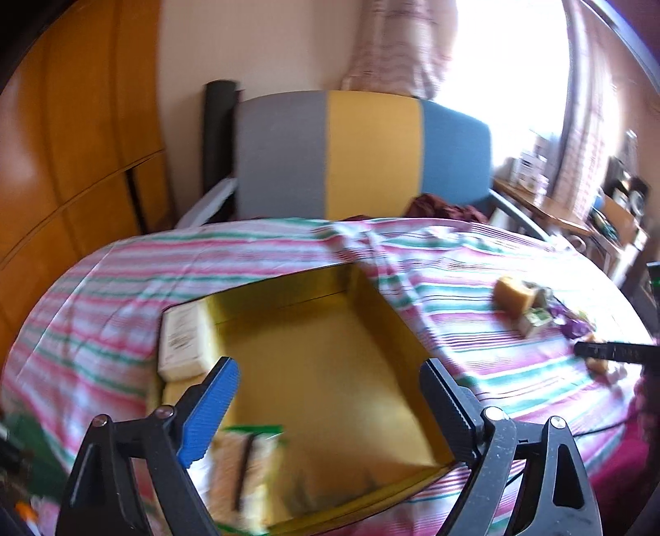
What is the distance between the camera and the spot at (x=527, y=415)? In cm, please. Around 20.6 cm.
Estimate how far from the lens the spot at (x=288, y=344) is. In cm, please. Around 30.6 cm.
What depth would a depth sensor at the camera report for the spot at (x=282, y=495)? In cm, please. Around 17.0 cm.
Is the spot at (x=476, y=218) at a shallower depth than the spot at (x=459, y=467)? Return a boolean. False
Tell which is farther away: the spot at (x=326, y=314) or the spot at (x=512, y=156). The spot at (x=512, y=156).
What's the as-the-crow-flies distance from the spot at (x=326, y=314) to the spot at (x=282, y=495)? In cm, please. Around 23.6 cm.
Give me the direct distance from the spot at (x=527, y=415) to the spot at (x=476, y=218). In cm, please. Around 61.5 cm.
